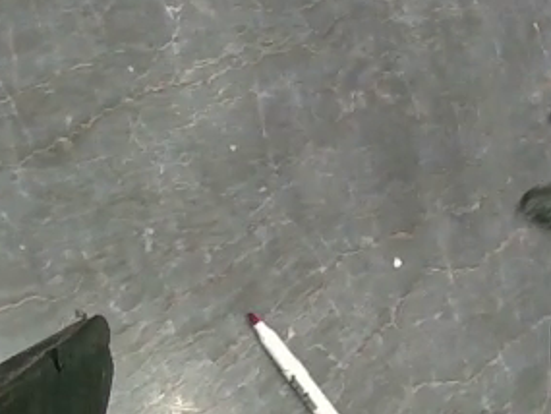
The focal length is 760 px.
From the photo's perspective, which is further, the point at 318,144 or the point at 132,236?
the point at 318,144

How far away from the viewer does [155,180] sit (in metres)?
0.337

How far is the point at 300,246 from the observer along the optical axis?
395mm

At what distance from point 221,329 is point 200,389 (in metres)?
0.029

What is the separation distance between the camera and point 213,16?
14.66 inches

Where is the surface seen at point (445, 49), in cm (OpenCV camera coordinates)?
(11.7, -10.8, 51.5)

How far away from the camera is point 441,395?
18.37 inches

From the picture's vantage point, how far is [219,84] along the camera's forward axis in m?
0.370

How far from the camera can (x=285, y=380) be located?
0.376 m

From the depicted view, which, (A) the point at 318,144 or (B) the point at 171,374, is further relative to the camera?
(A) the point at 318,144

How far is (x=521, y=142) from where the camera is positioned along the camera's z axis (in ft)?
1.899

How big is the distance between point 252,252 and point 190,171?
2.03 inches

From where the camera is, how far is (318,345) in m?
0.394

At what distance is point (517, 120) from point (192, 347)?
1.154 ft

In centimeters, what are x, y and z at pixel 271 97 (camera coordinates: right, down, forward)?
(-0.1, -5.6, 39.3)

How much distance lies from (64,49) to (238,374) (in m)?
0.163

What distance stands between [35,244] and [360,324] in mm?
193

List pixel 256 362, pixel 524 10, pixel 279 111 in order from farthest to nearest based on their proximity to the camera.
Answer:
pixel 524 10 > pixel 279 111 > pixel 256 362

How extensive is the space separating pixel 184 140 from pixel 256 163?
0.143ft

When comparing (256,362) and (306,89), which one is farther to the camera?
(306,89)

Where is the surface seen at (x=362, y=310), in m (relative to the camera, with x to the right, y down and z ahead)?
(0.049, 0.058, 0.423)

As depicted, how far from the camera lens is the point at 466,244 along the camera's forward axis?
0.507 m

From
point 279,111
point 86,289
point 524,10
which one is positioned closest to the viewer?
point 86,289
